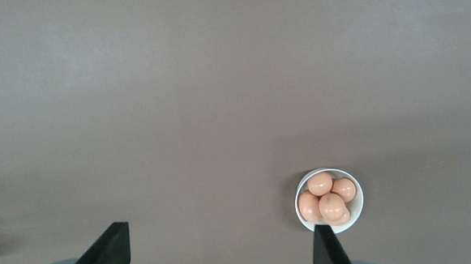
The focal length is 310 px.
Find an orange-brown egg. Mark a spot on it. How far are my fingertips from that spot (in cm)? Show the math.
Where the fingertips would meet: pixel (224, 231), depth ≈ 16.4 cm
Orange-brown egg: pixel (309, 202), depth ≈ 53.3 cm
Ahead = object depth − fingertip depth = 53.3 − 16.4 = 36.9 cm
Right of the fingertips ≈ 12.0 cm
Down from the fingertips ≈ 8.6 cm
Total distance = √(ahead² + right² + down²) = √(36.9² + 12.0² + 8.6²) = 39.7 cm
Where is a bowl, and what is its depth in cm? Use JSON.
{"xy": [355, 205], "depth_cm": 53.6}
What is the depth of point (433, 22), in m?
0.543
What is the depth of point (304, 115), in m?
0.559
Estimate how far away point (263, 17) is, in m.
0.537
